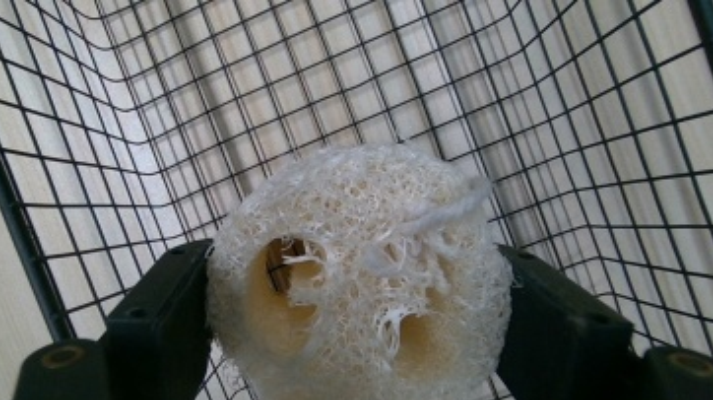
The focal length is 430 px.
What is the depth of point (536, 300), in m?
0.074
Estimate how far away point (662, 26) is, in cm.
15.0
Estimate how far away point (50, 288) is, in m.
0.093
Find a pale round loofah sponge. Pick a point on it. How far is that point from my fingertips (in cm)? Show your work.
Where the fingertips would meet: at (336, 261), depth ≈ 11.2 cm
Pale round loofah sponge: at (359, 272), depth ≈ 7.0 cm
Ahead = object depth − fingertip depth = 7.0 − 11.2 = -4.2 cm
Right of the fingertips ≈ 0.0 cm
Down from the fingertips ≈ -0.1 cm
Total distance = √(ahead² + right² + down²) = √((-4.2)² + 0.0² + (-0.1)²) = 4.2 cm
